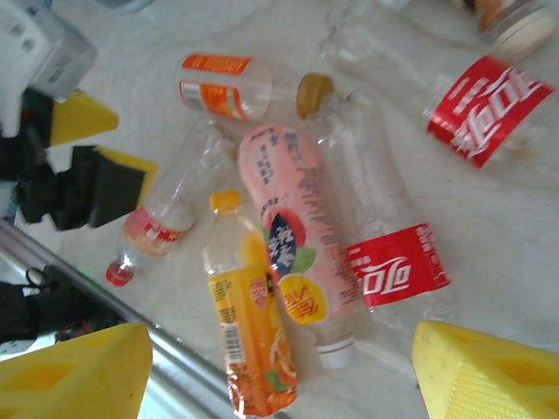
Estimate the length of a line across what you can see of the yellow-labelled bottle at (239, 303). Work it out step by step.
Physical size ≈ 5.3 cm
Edge pixels: (217, 308), (274, 297)
Size in pixels = √((274 - 217)² + (308 - 297)²) = 58 px
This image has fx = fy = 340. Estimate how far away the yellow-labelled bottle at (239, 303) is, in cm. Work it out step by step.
Distance from the camera = focal length × physical size / size in pixels = 340 × 5.3 / 58 = 31.1 cm
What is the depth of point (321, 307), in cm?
25.5
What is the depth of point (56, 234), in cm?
56.9
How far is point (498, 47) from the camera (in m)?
0.239
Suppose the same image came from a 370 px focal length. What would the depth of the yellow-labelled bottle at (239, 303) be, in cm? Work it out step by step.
Distance from the camera = focal length × physical size / size in pixels = 370 × 5.3 / 58 = 33.8 cm
